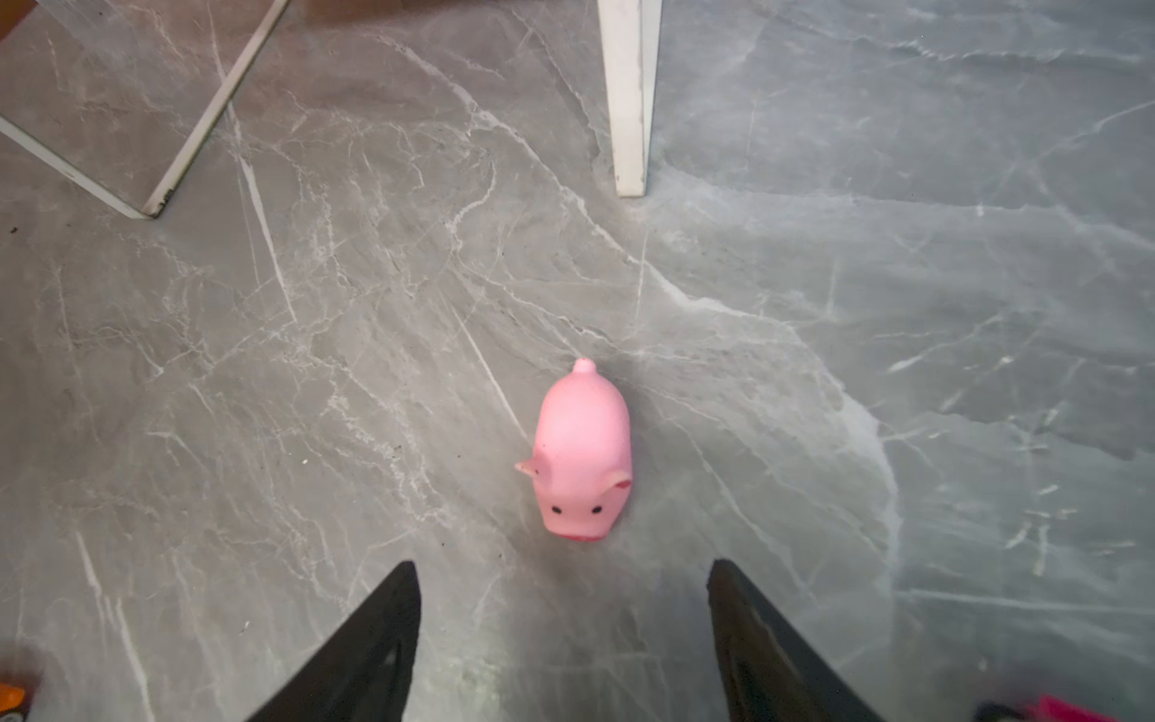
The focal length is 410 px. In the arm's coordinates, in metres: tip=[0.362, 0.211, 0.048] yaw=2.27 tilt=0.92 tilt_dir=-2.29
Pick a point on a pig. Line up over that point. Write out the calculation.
Pig: pixel (585, 449)
Spot straight below the gripper: (582, 571)
Error right in the picture ≈ 0.006 m
Error up in the picture ≈ 0.030 m
Picture right, in the arm's axes = (cos(yaw), sin(yaw)) = (cos(2.27), sin(2.27)) = (-0.644, 0.765)
Picture up, in the arm's axes = (-sin(yaw), cos(yaw)) = (-0.765, -0.644)
Move = error right · picture right + error up · picture up = 0.006 · (-0.644, 0.765) + 0.030 · (-0.765, -0.644) = (-0.027, -0.015) m
Target = tip + move = (0.362, 0.211) + (-0.027, -0.015) = (0.335, 0.196) m
Distance to move = √((-0.027)² + (-0.015)²) = 0.031 m
Already lined up (within 0.02 m)? 0.031 ≥ 0.02, so no
